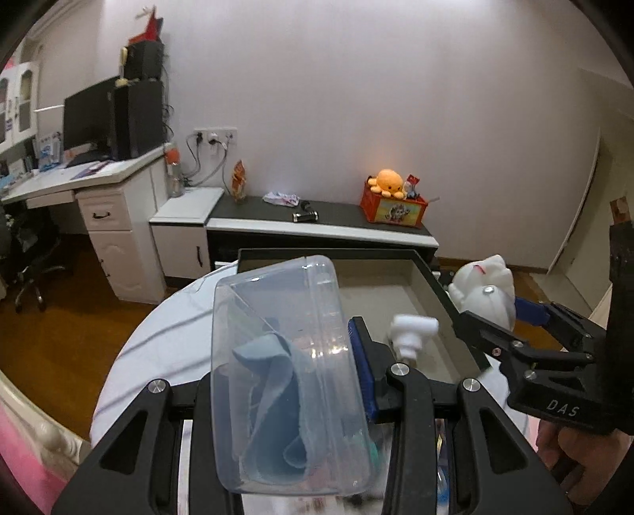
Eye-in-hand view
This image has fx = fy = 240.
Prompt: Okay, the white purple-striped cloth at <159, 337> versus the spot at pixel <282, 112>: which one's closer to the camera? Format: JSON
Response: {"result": "white purple-striped cloth at <159, 337>"}

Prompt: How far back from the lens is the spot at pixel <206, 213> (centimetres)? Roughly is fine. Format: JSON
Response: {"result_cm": 104}

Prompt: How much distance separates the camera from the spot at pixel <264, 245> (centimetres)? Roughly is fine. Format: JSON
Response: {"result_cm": 110}

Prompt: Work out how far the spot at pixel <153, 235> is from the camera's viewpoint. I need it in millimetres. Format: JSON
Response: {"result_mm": 999}

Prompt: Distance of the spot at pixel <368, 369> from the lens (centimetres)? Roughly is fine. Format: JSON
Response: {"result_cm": 8}

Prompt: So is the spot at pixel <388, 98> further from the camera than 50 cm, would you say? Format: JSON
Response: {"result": true}

